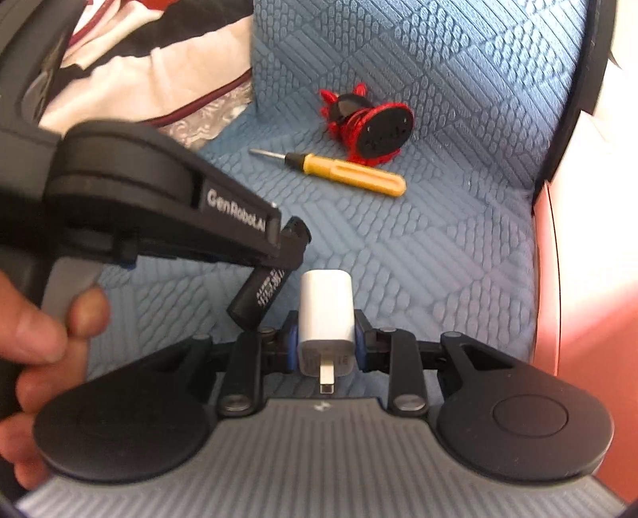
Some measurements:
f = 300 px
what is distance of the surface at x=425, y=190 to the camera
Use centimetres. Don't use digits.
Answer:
twenty-seven centimetres
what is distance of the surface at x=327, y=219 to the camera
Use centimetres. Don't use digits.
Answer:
twenty-four centimetres
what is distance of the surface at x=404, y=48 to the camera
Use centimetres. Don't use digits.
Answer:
twenty-four centimetres
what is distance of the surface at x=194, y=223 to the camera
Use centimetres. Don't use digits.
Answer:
seven centimetres
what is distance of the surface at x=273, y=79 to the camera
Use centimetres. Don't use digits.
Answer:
thirty-two centimetres
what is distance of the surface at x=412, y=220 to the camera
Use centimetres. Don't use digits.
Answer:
twenty-four centimetres
